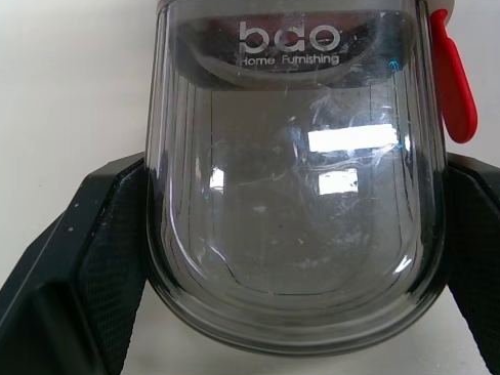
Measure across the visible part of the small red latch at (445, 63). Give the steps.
Physical size ≈ 3.3 cm
Edge pixels: (432, 13), (467, 142)
Apparent size = √((467 − 432)² + (142 − 13)²) = 134 px
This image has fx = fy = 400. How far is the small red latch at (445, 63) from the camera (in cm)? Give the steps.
Depth = focal length × physical size / apparent size = 400 × 3.3 / 134 = 9.9 cm
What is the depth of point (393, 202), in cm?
7.9
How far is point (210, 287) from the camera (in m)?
0.078
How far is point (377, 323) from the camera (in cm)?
7.6
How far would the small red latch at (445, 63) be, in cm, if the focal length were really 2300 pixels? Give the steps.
Depth = focal length × physical size / apparent size = 2300 × 3.3 / 134 = 56.6 cm
